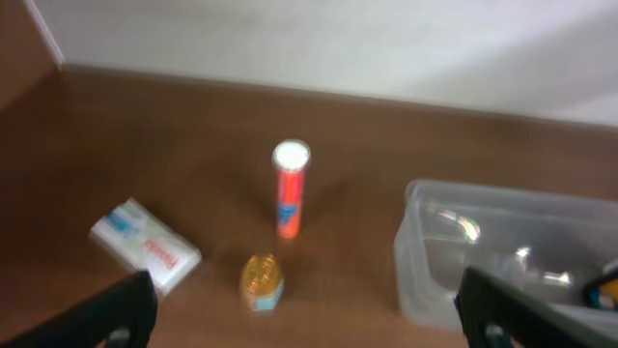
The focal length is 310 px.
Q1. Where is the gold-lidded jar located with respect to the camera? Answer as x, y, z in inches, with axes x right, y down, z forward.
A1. (-1.8, 3.9, 12.2)

